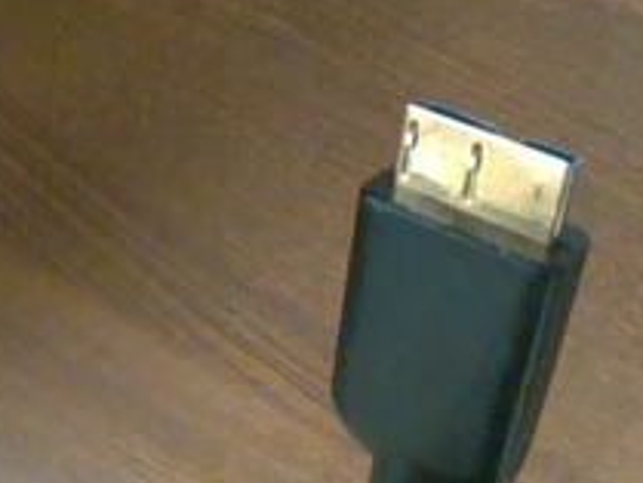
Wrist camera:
is the camera less than 100 cm away from point [247, 293]
Yes or no? Answer: Yes
is the camera less than 20 cm away from point [564, 103]
Yes or no? Answer: No
is the camera less than 20 cm away from point [543, 306]
Yes or no? Answer: Yes
is the camera less than 90 cm away from point [315, 204]
Yes or no? Answer: Yes
is the camera less than 100 cm away from point [361, 478]
Yes or no? Answer: Yes
is the camera less than 4.3 cm away from point [506, 250]
Yes or no? Answer: No
